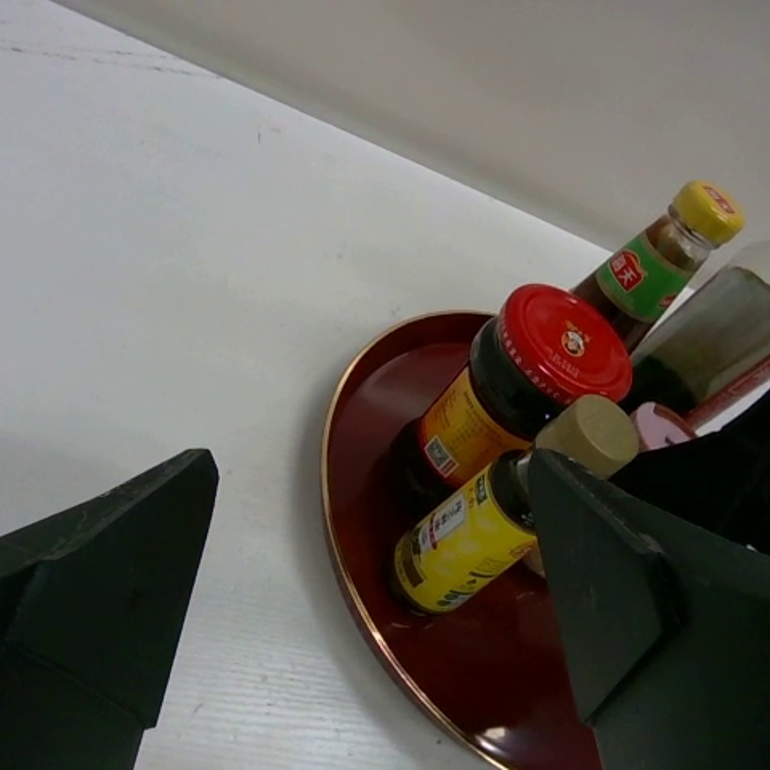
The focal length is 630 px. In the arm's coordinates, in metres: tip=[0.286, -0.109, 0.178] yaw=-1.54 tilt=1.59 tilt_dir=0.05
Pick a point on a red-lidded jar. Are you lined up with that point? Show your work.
Red-lidded jar: at (549, 352)
Spot straight below the gripper: (206, 666)
Gap right in the picture ≈ 0.090 m
Gap up in the picture ≈ 0.098 m
Picture right, in the arm's axes = (cos(yaw), sin(yaw)) = (cos(-1.54), sin(-1.54)) = (0.031, -1.000)
Picture up, in the arm's axes = (-sin(yaw), cos(yaw)) = (1.000, 0.031)
Move = gap right × picture right + gap up × picture up = 0.090 × (0.031, -1.000) + 0.098 × (1.000, 0.031) = (0.101, -0.087) m
New position = tip + move = (0.286, -0.109) + (0.101, -0.087) = (0.387, -0.196) m
Distance to move = √(0.101² + (-0.087)²) = 0.133 m
Lined up (within 0.02 m)? 0.133 ≥ 0.02, so no
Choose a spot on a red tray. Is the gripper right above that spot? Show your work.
Red tray: at (482, 666)
Spot straight below the gripper: (206, 666)
Gap right in the picture ≈ 0.135 m
Gap up in the picture ≈ 0.018 m
Picture right, in the arm's axes = (cos(yaw), sin(yaw)) = (cos(-1.54), sin(-1.54)) = (0.031, -1.000)
Picture up, in the arm's axes = (-sin(yaw), cos(yaw)) = (1.000, 0.031)
Move = gap right × picture right + gap up × picture up = 0.135 × (0.031, -1.000) + 0.018 × (1.000, 0.031) = (0.022, -0.134) m
New position = tip + move = (0.286, -0.109) + (0.022, -0.134) = (0.308, -0.243) m
Distance to move = √(0.022² + (-0.134)²) = 0.136 m
Lined up (within 0.02 m)? 0.136 ≥ 0.02, so no
